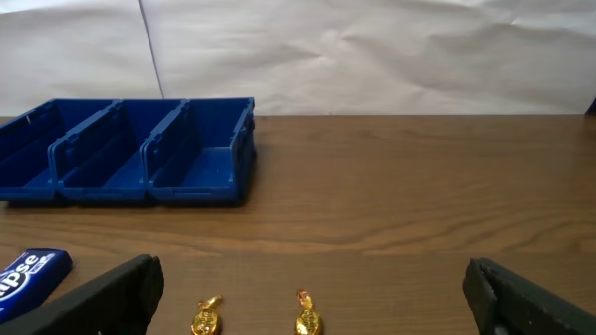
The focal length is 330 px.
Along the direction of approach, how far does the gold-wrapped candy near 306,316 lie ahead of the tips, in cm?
~8.9 cm.
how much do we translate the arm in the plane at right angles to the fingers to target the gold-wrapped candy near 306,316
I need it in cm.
Left 1.0 cm, down 15.1 cm.
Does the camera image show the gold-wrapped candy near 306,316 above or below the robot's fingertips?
Below.
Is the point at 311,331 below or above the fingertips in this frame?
Below.
